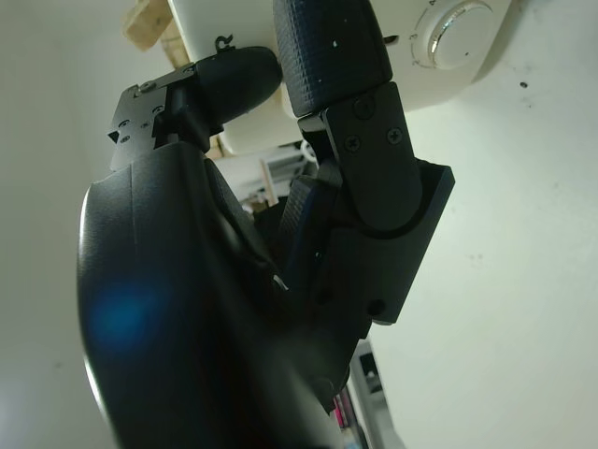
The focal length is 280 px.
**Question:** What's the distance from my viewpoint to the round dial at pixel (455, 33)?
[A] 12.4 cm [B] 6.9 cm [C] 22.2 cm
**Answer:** A

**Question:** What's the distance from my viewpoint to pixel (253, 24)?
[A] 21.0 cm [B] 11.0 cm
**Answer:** B

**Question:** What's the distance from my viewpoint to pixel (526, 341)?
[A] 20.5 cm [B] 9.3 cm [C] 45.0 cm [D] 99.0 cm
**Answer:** A

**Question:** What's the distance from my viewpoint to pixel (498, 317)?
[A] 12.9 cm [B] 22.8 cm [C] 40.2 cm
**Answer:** B

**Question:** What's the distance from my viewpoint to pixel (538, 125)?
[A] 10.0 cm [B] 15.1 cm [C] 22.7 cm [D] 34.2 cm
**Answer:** B

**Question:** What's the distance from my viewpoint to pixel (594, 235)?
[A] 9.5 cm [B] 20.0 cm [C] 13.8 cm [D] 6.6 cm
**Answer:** C

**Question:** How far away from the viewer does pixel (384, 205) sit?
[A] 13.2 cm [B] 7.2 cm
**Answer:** B

